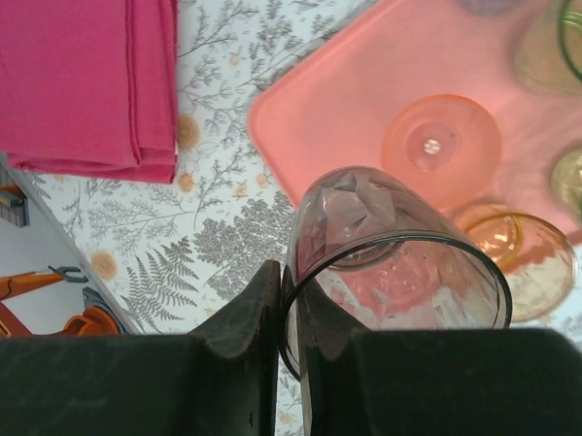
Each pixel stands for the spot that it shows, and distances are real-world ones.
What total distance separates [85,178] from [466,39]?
445mm

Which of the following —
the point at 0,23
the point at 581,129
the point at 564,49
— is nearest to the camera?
the point at 564,49

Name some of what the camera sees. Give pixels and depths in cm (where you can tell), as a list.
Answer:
- smoky glass (394, 271)
- folded magenta cloth (74, 77): 39.5 cm

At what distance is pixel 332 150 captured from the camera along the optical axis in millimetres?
377

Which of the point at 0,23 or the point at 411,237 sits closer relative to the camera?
the point at 411,237

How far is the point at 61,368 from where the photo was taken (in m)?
0.03

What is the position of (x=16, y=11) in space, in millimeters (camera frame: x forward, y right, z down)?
(398, -292, -220)

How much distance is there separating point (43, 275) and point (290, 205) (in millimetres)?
377

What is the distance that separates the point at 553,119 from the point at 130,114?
0.39 m

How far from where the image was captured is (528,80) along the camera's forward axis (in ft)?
0.97

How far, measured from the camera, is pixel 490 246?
0.35m

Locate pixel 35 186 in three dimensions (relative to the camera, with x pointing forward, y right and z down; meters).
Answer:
(0.499, -0.342, -0.042)

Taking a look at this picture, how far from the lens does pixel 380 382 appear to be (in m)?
0.03

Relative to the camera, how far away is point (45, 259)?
53.7cm

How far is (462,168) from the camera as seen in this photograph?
13.69 inches

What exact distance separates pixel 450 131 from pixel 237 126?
0.686 feet

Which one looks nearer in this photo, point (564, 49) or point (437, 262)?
point (437, 262)

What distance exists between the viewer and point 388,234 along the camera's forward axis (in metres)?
0.12
